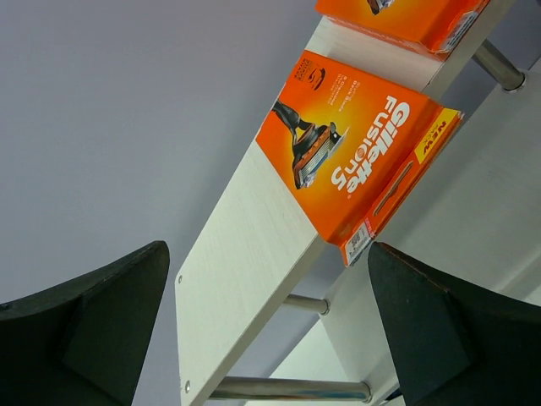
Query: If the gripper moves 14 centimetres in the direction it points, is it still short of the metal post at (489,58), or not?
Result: Yes
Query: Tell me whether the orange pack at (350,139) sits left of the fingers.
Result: No
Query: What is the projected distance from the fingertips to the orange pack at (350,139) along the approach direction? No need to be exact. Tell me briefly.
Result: About 9 centimetres.
